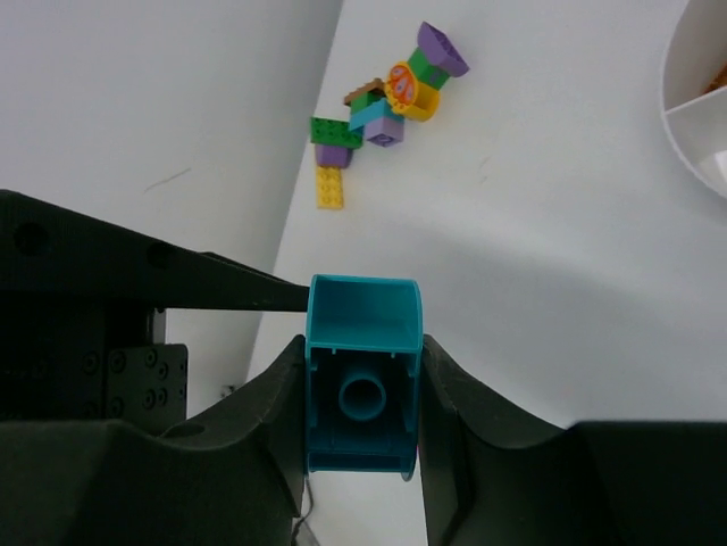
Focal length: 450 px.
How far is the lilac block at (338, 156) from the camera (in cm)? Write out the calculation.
Actual span ~ 4.6 cm
Opposite edges: (316, 155), (351, 157)
Apparent span = sqrt((351 - 316)**2 + (157 - 155)**2) = 35 px
Depth = focal length * actual span / apparent span = 450 * 4.6 / 35 = 59.1 cm
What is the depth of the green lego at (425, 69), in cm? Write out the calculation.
Actual span ~ 4.2 cm
Opposite edges: (410, 57), (442, 84)
Apparent span = sqrt((442 - 410)**2 + (84 - 57)**2) = 42 px
Depth = focal length * actual span / apparent span = 450 * 4.2 / 42 = 45.0 cm
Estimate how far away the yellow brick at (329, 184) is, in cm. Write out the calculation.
Actual span ~ 5.4 cm
Opposite edges: (329, 167), (329, 208)
Apparent span = 208 - 167 = 41 px
Depth = focal length * actual span / apparent span = 450 * 5.4 / 41 = 59.3 cm
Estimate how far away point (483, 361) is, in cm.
37.9
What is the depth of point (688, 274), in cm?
26.7
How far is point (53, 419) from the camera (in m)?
0.121
